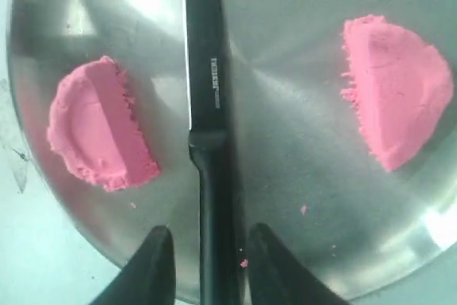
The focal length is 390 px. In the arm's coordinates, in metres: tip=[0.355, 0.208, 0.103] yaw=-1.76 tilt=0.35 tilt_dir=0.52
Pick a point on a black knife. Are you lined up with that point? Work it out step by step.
Black knife: at (203, 20)
Where the gripper would land: (242, 222)
Offset right in the image: about -0.023 m
Offset up in the image: about 0.105 m
Image right, in the arm's axes = (cos(yaw), sin(yaw)) = (cos(-1.76), sin(-1.76)) = (-0.188, -0.982)
Image up, in the arm's axes = (-sin(yaw), cos(yaw)) = (0.982, -0.188)
Move = offset right * image right + offset up * image up = -0.023 * (-0.188, -0.982) + 0.105 * (0.982, -0.188) = (0.107, 0.003) m
Goal = tip + move = (0.355, 0.208) + (0.107, 0.003) = (0.462, 0.211) m
Length of the move = sqrt(0.107^2 + 0.003^2) = 0.107 m
Lined up (within 0.02 m)? 0.107 >= 0.02, so no
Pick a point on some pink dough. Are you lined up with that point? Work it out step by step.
Pink dough: at (401, 91)
Where the gripper would land: (242, 222)
Offset right in the image: about 0.067 m
Offset up in the image: about 0.066 m
Image right, in the arm's axes = (cos(yaw), sin(yaw)) = (cos(-1.76), sin(-1.76)) = (-0.188, -0.982)
Image up, in the arm's axes = (-sin(yaw), cos(yaw)) = (0.982, -0.188)
Move = offset right * image right + offset up * image up = 0.067 * (-0.188, -0.982) + 0.066 * (0.982, -0.188) = (0.052, -0.078) m
Goal = tip + move = (0.355, 0.208) + (0.052, -0.078) = (0.407, 0.130) m
Length of the move = sqrt(0.052^2 + (-0.078)^2) = 0.094 m
Lined up (within 0.02 m)? 0.094 >= 0.02, so no
